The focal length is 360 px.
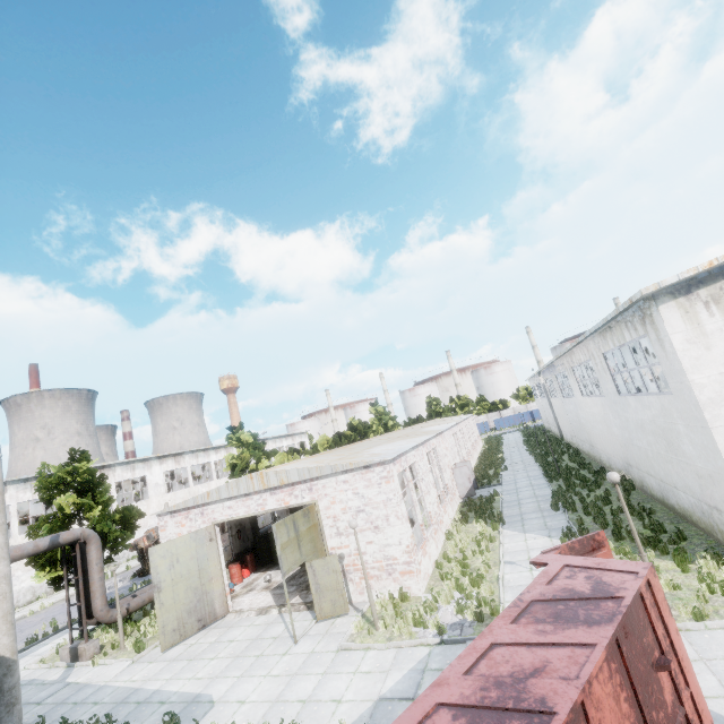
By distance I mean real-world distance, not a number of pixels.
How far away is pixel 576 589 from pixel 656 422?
36.7 feet

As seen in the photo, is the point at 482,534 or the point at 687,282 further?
the point at 482,534

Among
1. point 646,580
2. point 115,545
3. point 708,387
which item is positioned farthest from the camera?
point 115,545

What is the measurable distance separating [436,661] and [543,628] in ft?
21.5

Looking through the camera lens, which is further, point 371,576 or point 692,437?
point 371,576

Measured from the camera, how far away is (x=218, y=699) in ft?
34.0

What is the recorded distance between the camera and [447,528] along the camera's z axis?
65.1 ft

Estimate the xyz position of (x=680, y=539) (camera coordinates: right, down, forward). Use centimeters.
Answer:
(1088, 605, 1237)

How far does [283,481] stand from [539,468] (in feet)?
74.9

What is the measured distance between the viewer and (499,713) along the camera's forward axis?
368 cm

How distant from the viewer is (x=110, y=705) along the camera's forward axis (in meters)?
11.5

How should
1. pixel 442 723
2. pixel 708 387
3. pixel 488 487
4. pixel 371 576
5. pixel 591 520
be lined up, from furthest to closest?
pixel 488 487 → pixel 591 520 → pixel 371 576 → pixel 708 387 → pixel 442 723

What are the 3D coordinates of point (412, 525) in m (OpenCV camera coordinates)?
(3.12, 10.12, 22.42)

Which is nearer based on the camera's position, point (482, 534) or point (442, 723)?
point (442, 723)

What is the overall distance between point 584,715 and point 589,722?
0.06 meters

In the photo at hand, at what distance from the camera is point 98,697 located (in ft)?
40.0

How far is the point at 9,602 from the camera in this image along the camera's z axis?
11.5 meters

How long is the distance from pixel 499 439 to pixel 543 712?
5731 cm

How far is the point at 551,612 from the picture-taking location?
5086 millimetres

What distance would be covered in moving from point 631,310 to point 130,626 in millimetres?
25390

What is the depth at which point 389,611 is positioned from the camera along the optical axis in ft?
42.1

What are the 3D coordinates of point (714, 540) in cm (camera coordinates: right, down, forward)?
(1157, 585, 1189)

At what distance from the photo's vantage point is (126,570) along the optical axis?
3228 cm
